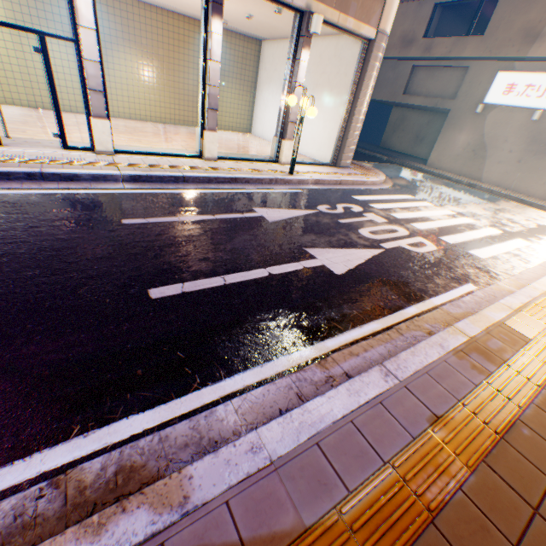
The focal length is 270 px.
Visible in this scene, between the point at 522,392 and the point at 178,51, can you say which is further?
the point at 178,51

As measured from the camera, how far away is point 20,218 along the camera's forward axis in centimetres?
413

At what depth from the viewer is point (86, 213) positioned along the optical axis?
183 inches

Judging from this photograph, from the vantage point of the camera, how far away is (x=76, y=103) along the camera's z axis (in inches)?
463

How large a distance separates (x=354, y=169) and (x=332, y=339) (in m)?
10.9

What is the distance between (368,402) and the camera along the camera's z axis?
2.23 meters

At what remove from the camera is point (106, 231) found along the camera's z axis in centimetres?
425

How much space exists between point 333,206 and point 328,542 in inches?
276

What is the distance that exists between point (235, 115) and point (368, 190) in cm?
981

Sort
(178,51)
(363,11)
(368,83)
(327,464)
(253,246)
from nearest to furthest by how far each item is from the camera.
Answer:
(327,464) → (253,246) → (363,11) → (368,83) → (178,51)

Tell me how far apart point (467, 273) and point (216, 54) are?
808 centimetres

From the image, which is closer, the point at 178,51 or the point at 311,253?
the point at 311,253

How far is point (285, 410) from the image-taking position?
7.38ft

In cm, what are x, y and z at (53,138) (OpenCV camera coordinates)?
(-621, -380, 771)

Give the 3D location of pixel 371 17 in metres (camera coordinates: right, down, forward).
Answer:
(3.21, -8.33, 8.90)

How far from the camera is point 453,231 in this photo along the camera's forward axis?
7.41 m

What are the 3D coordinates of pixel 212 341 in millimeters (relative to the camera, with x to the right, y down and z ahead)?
(-608, 694, 2758)

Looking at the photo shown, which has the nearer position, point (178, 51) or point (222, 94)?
point (178, 51)

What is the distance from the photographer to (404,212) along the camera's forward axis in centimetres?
827

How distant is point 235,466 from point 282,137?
10.1m

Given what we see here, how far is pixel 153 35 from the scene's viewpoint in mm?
11875

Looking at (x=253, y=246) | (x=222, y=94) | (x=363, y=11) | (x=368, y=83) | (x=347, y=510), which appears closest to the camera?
(x=347, y=510)

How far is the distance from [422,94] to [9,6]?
68.8 ft
